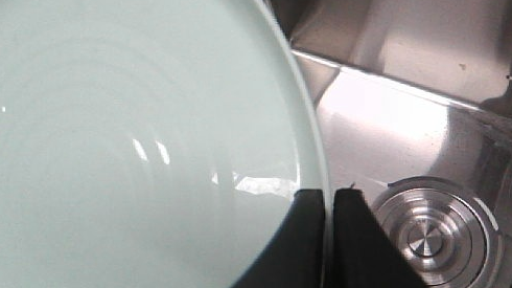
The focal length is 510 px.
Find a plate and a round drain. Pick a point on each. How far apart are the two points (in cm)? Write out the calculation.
Plate: pixel (158, 146), depth ≈ 15.8 cm
Round drain: pixel (443, 229), depth ≈ 50.5 cm
Difference across the image ≈ 20.0 cm
Depth difference = 50.5 - 15.8 = 34.7 cm
Distance = √(difference across the image² + depth difference²) = √(20.0² + 34.7²) = 40.1 cm
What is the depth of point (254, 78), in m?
0.158
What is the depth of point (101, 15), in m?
0.171
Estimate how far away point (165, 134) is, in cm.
15.8
